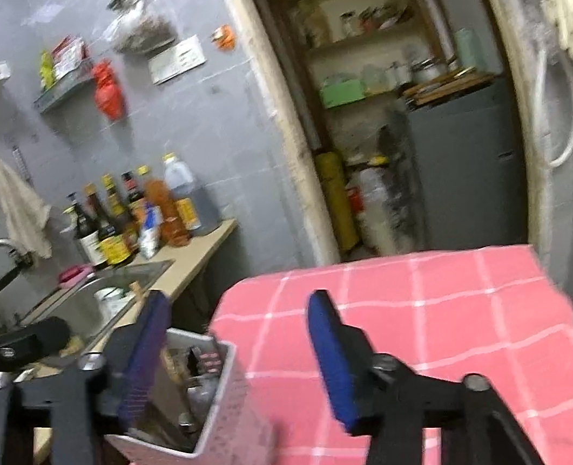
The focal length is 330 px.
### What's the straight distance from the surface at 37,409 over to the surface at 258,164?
It comes to 34.6 inches.

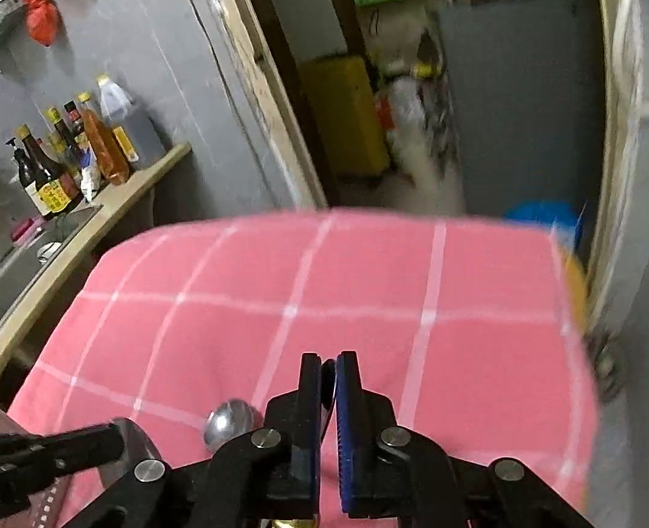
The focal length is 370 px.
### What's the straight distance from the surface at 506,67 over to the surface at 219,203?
It comes to 33.5 inches.

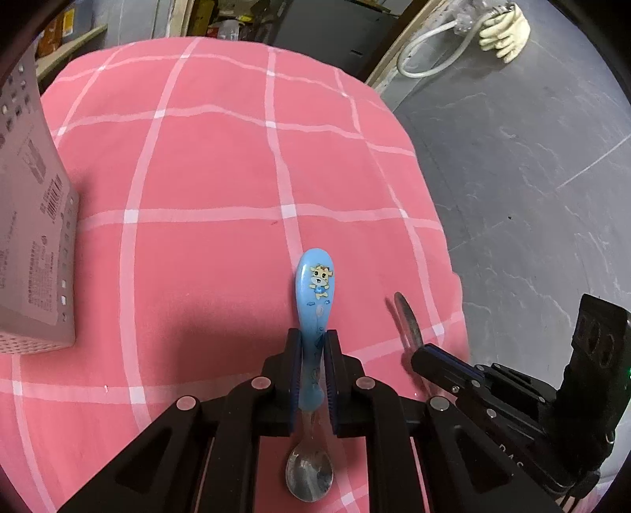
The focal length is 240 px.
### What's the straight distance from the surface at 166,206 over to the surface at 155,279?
It comes to 1.9 inches.

